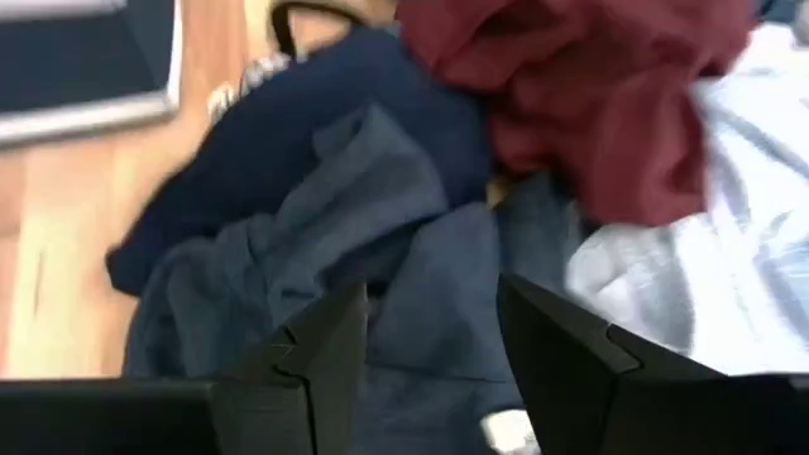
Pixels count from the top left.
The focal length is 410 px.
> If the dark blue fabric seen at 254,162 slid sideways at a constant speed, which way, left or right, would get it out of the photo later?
right
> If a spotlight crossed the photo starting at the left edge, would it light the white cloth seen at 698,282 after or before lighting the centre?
after
